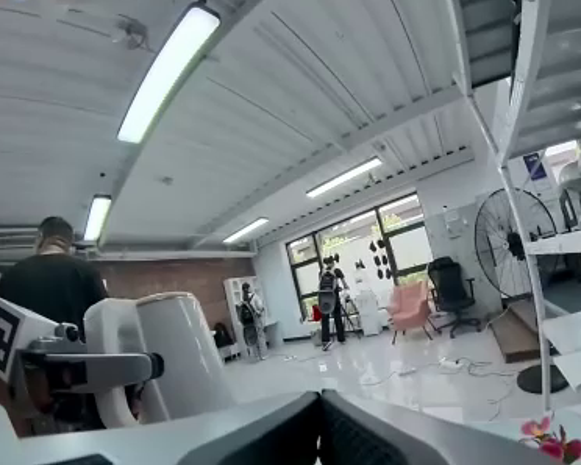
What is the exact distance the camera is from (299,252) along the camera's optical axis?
196.55 inches

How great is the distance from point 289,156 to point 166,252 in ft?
10.304

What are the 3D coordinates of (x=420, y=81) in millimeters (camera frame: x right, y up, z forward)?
(1293, 1649, 2118)

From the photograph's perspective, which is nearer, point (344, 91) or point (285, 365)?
point (344, 91)

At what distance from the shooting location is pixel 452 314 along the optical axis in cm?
295.7

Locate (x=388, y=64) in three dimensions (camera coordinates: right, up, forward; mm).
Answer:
(844, 1610, 1925)

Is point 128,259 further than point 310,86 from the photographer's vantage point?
Yes

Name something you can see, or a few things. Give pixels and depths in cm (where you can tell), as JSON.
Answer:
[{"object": "kettle", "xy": [163, 348], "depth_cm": 25.4}, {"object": "fan", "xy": [495, 248]}]

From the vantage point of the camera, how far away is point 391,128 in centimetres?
257.2

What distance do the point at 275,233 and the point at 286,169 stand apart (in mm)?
2047

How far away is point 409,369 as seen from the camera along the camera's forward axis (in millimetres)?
2052

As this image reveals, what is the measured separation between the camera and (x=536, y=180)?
267.0 cm

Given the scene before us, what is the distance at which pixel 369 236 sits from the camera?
14.699ft

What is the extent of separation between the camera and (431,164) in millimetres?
3791

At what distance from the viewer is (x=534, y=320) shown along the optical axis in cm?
163.2

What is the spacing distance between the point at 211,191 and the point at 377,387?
3.455 metres

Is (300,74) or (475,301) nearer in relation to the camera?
(300,74)

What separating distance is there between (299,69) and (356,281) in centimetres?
373.2
